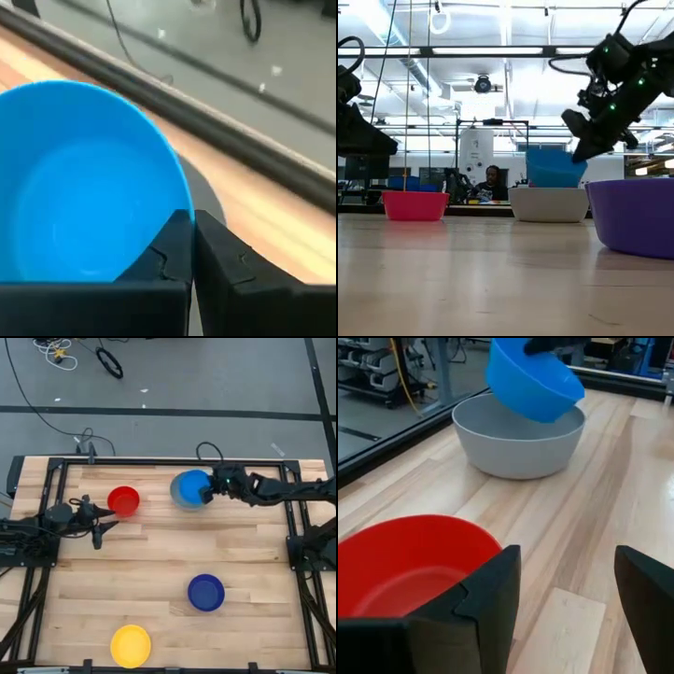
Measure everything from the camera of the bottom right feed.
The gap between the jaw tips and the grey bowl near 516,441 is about 9.2 inches.
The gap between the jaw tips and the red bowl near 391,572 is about 6.6 inches.
